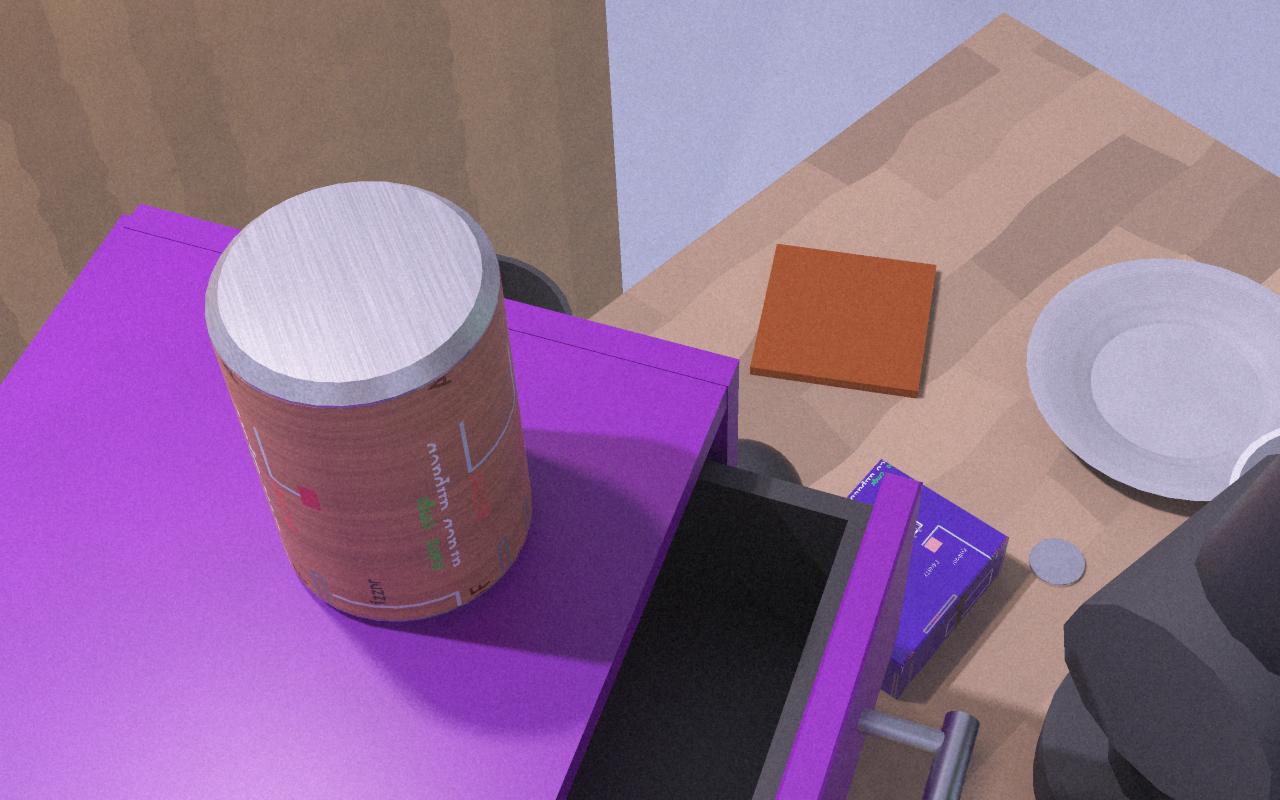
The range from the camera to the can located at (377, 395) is 42.8 cm.
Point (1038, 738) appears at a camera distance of 72.6 cm.
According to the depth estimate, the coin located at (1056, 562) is 78.4 cm from the camera.
